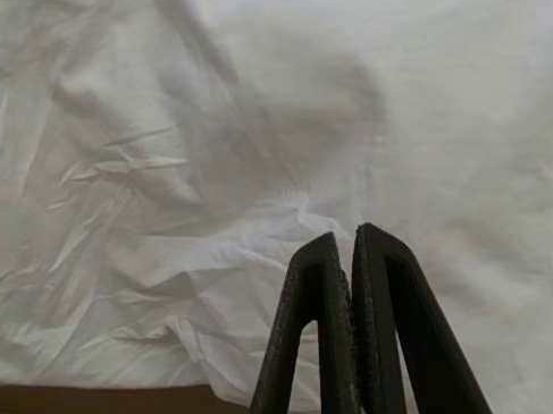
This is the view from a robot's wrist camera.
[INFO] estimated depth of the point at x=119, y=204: 45.6 cm
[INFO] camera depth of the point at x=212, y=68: 38.6 cm
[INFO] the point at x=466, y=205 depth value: 35.0 cm
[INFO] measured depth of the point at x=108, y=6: 41.6 cm
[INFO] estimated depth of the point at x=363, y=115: 35.5 cm
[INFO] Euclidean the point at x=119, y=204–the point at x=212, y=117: 9.8 cm
